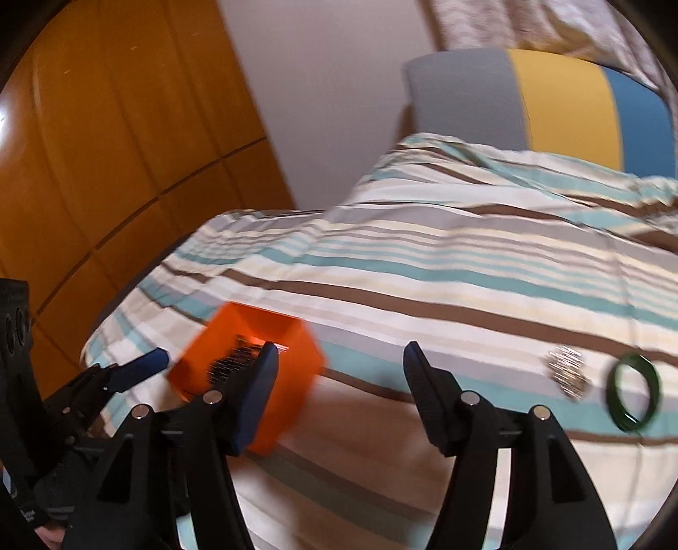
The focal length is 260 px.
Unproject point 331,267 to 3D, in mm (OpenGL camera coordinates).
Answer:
(-9, 20, -314)

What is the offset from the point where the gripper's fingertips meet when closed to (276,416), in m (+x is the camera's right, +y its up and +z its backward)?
(-0.044, -0.056, -0.033)

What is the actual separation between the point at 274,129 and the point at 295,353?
1.534m

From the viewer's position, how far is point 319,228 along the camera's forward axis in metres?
0.394

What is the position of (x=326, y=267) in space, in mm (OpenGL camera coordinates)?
(-14, 20, -315)

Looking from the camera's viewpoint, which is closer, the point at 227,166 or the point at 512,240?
the point at 512,240

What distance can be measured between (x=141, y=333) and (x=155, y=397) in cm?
17.1

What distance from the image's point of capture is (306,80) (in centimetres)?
101.9

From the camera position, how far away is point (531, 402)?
131mm

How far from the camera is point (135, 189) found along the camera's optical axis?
774 mm

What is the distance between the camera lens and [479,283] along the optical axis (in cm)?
22.7

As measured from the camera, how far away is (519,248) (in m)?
0.242

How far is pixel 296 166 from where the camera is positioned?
4.753 feet

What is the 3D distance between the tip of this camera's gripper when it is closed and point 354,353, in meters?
0.088

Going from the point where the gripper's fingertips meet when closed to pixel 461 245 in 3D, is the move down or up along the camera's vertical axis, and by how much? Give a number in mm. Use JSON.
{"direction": "up", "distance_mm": 81}

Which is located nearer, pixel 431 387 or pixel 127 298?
pixel 431 387

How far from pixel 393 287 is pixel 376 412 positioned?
130mm

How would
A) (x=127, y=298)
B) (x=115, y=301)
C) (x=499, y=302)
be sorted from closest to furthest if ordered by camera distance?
(x=499, y=302), (x=127, y=298), (x=115, y=301)

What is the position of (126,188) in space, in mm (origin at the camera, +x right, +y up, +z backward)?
(-853, 384, -739)

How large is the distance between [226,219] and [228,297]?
341 mm

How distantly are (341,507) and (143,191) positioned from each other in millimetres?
1188

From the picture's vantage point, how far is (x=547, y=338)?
0.527 feet

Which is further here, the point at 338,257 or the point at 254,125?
the point at 254,125

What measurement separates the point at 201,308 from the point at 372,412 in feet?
0.949

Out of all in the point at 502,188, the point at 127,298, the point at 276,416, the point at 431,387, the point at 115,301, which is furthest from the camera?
the point at 115,301

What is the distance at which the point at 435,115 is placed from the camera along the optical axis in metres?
0.659

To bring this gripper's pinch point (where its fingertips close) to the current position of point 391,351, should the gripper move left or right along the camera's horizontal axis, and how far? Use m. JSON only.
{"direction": "right", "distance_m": 0.042}
